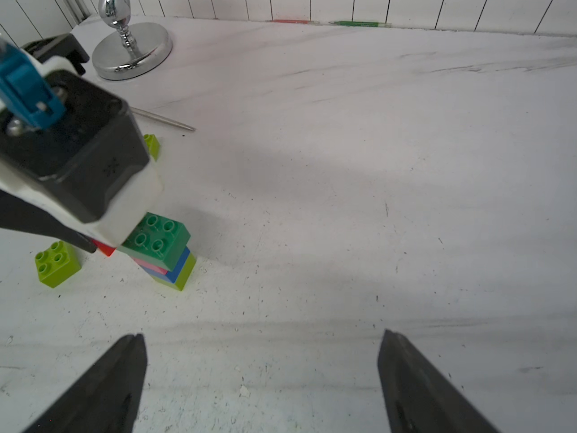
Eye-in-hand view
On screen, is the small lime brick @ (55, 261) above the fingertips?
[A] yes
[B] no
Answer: [A]
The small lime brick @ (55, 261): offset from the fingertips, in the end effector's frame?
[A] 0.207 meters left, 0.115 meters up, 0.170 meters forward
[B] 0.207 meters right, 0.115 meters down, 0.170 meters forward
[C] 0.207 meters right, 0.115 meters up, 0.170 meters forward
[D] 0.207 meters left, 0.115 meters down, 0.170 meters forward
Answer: [D]
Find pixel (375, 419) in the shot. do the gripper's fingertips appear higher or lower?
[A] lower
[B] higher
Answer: [B]
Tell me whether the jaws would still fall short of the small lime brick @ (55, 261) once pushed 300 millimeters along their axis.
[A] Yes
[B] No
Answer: [B]
